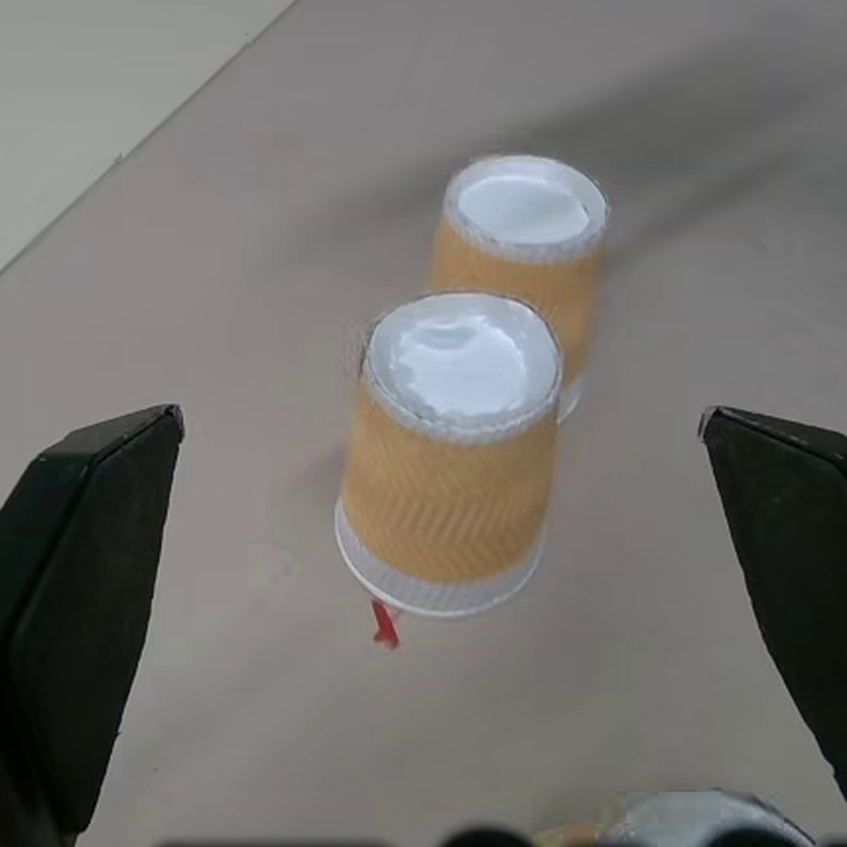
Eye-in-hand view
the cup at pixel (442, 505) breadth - 57 millimetres
